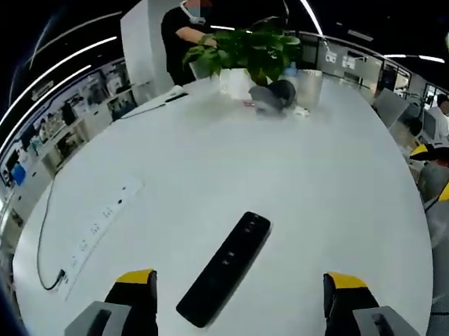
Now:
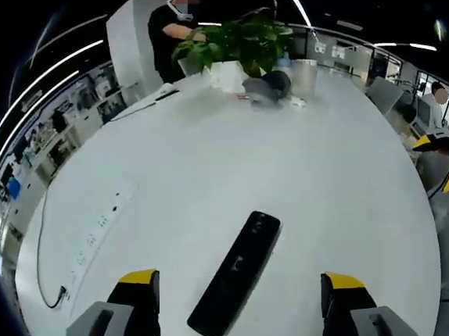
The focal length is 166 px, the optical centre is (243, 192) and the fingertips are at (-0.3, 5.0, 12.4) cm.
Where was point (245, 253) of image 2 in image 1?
[236, 249]
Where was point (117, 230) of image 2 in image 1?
[121, 223]
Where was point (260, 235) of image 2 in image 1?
[251, 234]
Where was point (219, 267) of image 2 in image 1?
[210, 260]
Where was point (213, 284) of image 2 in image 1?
[203, 275]
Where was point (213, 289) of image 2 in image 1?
[203, 279]
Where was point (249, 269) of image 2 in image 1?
[238, 264]
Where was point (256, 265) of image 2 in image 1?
[245, 260]
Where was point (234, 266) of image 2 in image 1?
[224, 260]
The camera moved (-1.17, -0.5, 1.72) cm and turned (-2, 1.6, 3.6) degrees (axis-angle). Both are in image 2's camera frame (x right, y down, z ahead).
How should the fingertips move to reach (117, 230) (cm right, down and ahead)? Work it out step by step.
In image 1: (121, 223)
Lens distortion: too large to triangulate
Depth: about 19.6 cm
Right of the camera: about -19.5 cm
Down from the camera: about 6.0 cm
Offset = (right, down, depth) - fingertips = (-19.5, 6.0, 19.6) - (-0.3, 5.0, 12.4) = (-19.2, 1.0, 7.2) cm
Would the fingertips close on that exact spot? no
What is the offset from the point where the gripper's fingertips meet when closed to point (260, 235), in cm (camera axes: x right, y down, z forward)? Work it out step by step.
In image 1: (251, 234)
Lens distortion: small
Corrected for the turn = (251, 234) rotated by (2, -1.6, -3.6) degrees = (249, 227)
Disparity in x = 249 - 260 = -11 px
Pixels from centre = 249 - 243 = 6 px
Depth = (focal length * move right - pixels from centre * move ahead) / disparity = (166 * (-1.17) - 6 * 1.72) / (-11) = (-194.22 - 10.32) / (-11) = -204.54 / (-11) = 18.6 cm
Right of the camera: about 1.9 cm
Down from the camera: about 5.0 cm
Offset = (right, down, depth) - fingertips = (1.9, 5.0, 18.6) - (-0.3, 5.0, 12.4) = (2.2, 0.0, 6.2) cm
Would the fingertips close on that exact spot? no
